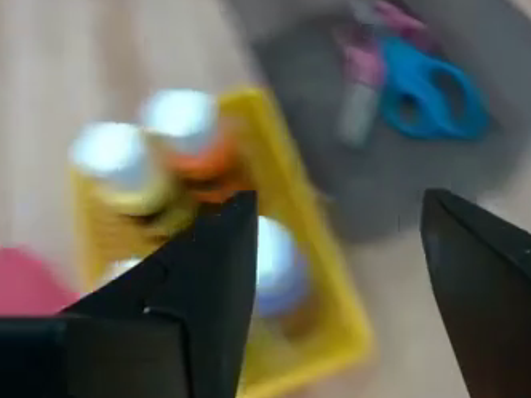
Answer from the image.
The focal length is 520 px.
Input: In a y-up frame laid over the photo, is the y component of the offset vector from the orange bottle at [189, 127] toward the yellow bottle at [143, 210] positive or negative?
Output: Negative
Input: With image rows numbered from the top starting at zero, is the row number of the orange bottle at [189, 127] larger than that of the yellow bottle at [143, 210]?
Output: No
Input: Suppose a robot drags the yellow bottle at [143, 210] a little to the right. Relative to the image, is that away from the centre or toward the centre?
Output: Toward the centre
